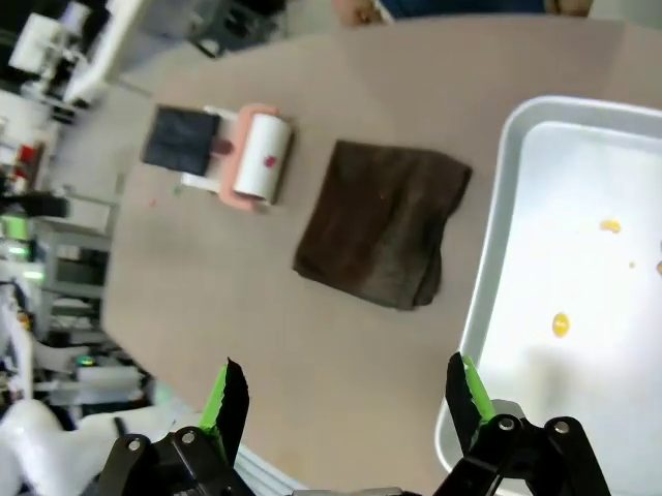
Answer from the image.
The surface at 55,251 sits 160.1 centimetres from the camera.
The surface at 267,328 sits 46.3 centimetres from the camera.
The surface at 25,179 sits 156.9 centimetres from the camera.
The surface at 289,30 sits 173.1 centimetres from the camera.
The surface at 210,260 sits 54.3 centimetres from the camera.
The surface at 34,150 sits 154.7 centimetres from the camera.
